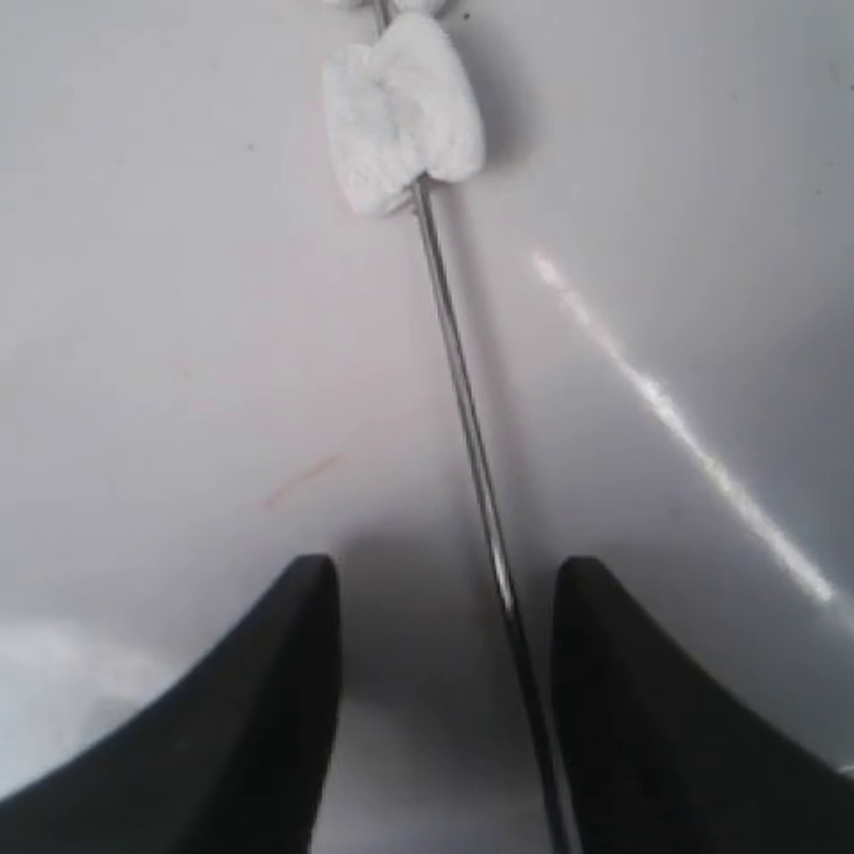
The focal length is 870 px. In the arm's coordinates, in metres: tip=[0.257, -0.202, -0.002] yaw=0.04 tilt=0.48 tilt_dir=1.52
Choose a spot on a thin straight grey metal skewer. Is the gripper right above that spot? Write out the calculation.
Thin straight grey metal skewer: pixel (474, 436)
Spot straight below the gripper: (448, 611)
Offset right in the picture ≈ 0.004 m
Offset up in the picture ≈ 0.026 m
Picture right, in the arm's axes = (cos(yaw), sin(yaw)) = (cos(0.04), sin(0.04)) = (0.999, 0.040)
Picture up, in the arm's axes = (-sin(yaw), cos(yaw)) = (-0.040, 0.999)
Move = offset right × picture right + offset up × picture up = 0.004 × (0.999, 0.040) + 0.026 × (-0.040, 0.999) = (0.003, 0.026) m
Goal = tip + move = (0.257, -0.202) + (0.003, 0.026) = (0.260, -0.176) m
Length of the move = √(0.003² + 0.026²) = 0.026 m
Lined up (within 0.02 m)? 0.026 ≥ 0.02, so no
